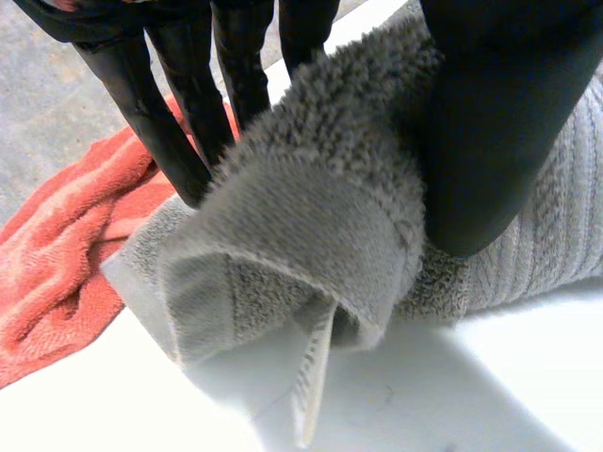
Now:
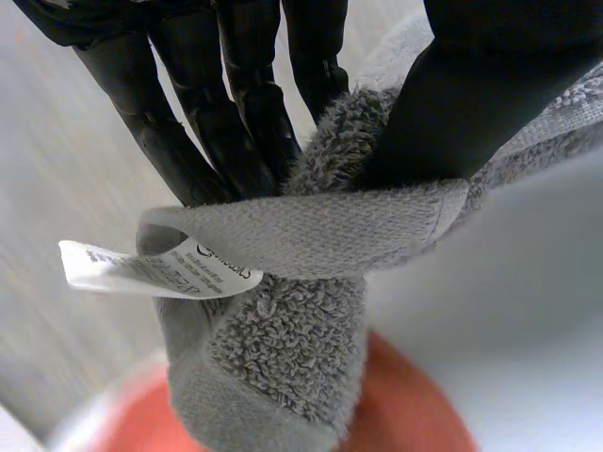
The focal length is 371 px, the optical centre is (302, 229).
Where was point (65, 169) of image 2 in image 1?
out of view
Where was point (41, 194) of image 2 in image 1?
out of view
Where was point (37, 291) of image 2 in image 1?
out of view
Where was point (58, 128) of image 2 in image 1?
out of view
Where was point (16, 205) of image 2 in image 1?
out of view
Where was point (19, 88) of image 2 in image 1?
out of view
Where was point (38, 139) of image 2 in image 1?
out of view
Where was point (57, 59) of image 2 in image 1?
out of view
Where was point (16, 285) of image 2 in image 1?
out of view
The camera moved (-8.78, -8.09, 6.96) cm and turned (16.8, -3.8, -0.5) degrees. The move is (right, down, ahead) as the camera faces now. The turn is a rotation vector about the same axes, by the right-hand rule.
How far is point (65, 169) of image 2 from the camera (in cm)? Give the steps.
In image 1: out of view, so can't triangulate
Depth ≈ 45.5 cm
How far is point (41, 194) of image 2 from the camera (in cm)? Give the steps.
In image 1: out of view, so can't triangulate
Depth ≈ 44.9 cm
